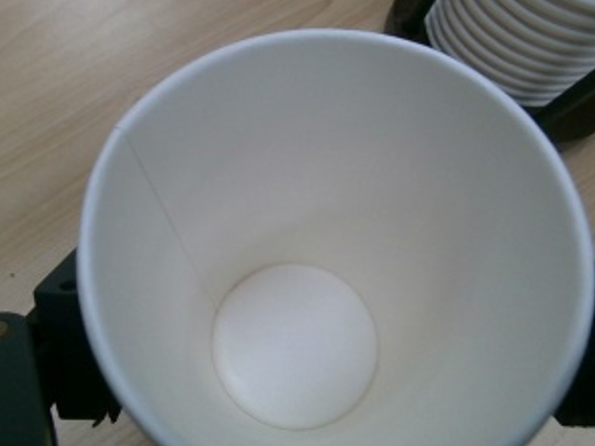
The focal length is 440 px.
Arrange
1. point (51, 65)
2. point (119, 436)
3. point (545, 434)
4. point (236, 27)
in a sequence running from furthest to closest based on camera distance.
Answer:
point (236, 27) > point (51, 65) > point (545, 434) > point (119, 436)

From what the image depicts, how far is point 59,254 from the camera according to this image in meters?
0.145

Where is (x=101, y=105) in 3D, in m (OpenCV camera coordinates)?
(-0.079, -0.047, 0.169)

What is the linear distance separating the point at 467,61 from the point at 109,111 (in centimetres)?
14.3

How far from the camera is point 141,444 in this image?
0.422 ft

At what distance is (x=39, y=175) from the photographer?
0.154 meters

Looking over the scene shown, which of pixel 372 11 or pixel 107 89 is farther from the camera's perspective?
pixel 372 11

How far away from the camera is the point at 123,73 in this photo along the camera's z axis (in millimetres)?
176

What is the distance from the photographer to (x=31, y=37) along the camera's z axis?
176mm

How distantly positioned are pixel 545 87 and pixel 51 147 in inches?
7.46

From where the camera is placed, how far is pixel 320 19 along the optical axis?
0.205m

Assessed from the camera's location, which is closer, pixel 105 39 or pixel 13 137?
pixel 13 137

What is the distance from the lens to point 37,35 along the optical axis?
17.6 centimetres

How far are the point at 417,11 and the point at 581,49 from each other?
63mm

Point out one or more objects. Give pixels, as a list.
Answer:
- cup (324, 260)

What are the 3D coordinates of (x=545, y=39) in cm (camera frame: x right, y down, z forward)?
(8.4, -6.3, 15.4)

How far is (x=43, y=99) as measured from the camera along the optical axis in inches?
6.52
